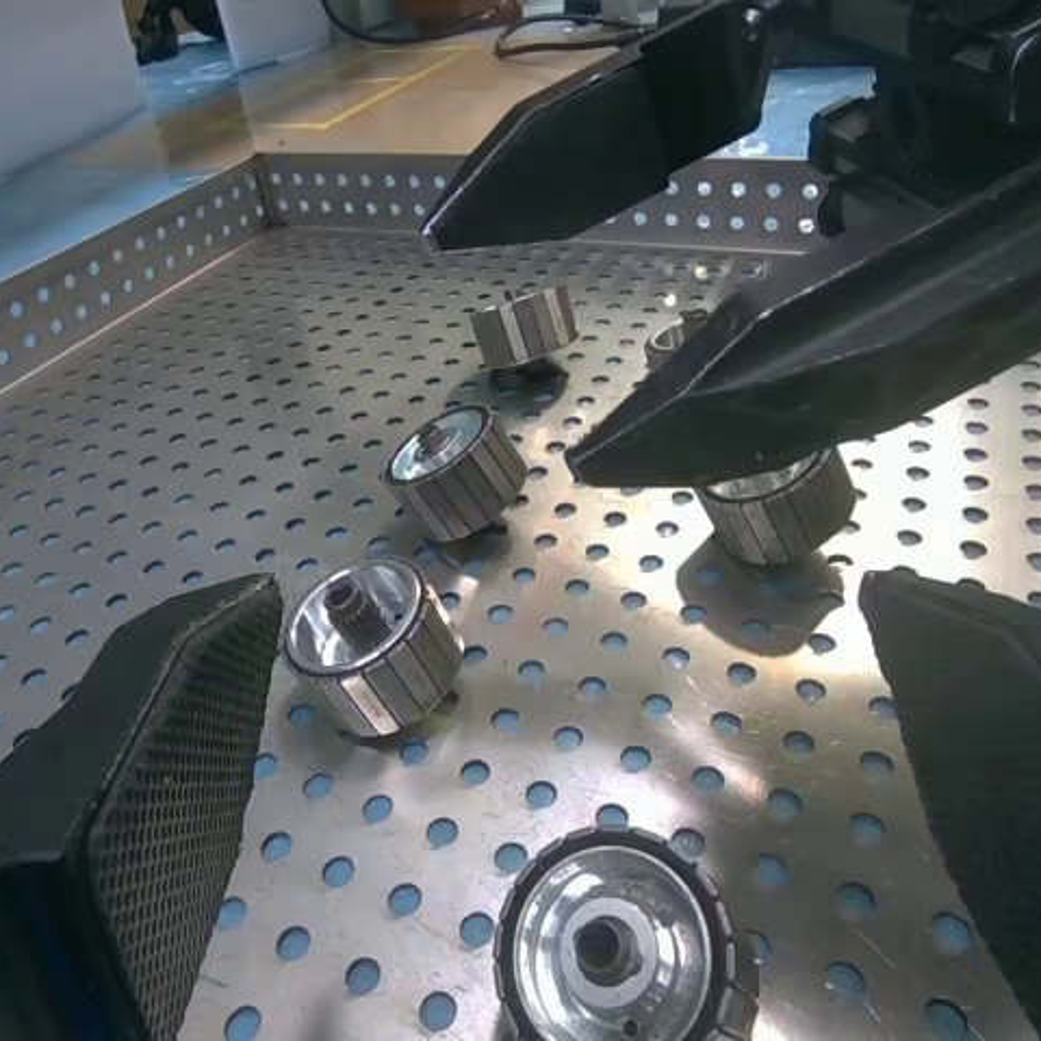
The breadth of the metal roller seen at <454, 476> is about 3.3 cm.
